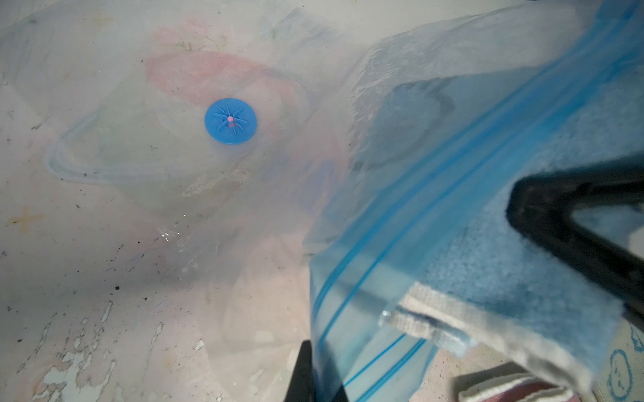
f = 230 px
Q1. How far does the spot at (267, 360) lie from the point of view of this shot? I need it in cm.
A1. 20.6 cm

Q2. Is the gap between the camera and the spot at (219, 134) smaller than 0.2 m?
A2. no

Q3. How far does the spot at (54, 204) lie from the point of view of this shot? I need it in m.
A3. 0.202 m

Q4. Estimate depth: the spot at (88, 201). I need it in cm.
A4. 20.8 cm

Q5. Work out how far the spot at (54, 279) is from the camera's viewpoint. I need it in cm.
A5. 19.0 cm

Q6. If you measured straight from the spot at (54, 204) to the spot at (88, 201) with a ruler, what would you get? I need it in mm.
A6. 25 mm

